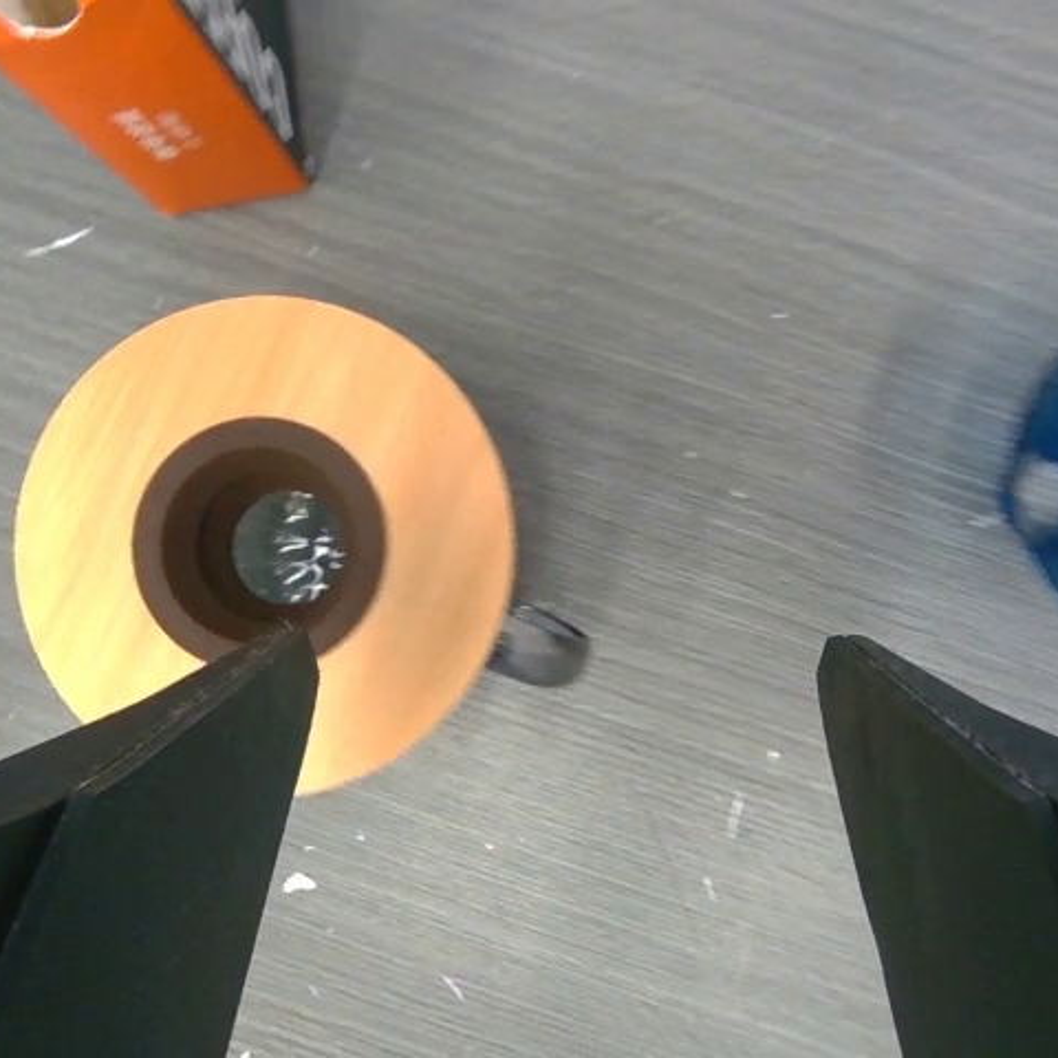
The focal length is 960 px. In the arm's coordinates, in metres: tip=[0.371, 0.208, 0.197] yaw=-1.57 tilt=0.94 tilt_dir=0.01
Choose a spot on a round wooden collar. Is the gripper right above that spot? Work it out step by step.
Round wooden collar: pixel (263, 397)
Where the gripper would land: (576, 629)
Error right in the picture ~ -0.073 m
Error up in the picture ~ 0.057 m
Picture right, in the arm's axes = (cos(yaw), sin(yaw)) = (cos(-1.57), sin(-1.57)) = (0.001, -1.000)
Picture up, in the arm's axes = (-sin(yaw), cos(yaw)) = (1.000, 0.001)
Move = error right * picture right + error up * picture up = -0.073 * (0.001, -1.000) + 0.057 * (1.000, 0.001) = (0.057, 0.073) m
Goal = tip + move = (0.371, 0.208) + (0.057, 0.073) = (0.428, 0.281) m
Distance to move = sqrt(0.057**2 + 0.073**2) = 0.093 m
Lined up (within 0.02 m)? 0.093 >= 0.02, so no
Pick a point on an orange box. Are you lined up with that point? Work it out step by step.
Orange box: pixel (159, 76)
Where the gripper would land: (576, 629)
Error right in the picture ~ -0.106 m
Error up in the picture ~ 0.143 m
Picture right, in the arm's axes = (cos(yaw), sin(yaw)) = (cos(-1.57), sin(-1.57)) = (0.001, -1.000)
Picture up, in the arm's axes = (-sin(yaw), cos(yaw)) = (1.000, 0.001)
Move = error right * picture right + error up * picture up = -0.106 * (0.001, -1.000) + 0.143 * (1.000, 0.001) = (0.143, 0.106) m
Goal = tip + move = (0.371, 0.208) + (0.143, 0.106) = (0.514, 0.314) m
Distance to move = sqrt(0.143**2 + 0.106**2) = 0.178 m
Lined up (within 0.02 m)? 0.178 >= 0.02, so no
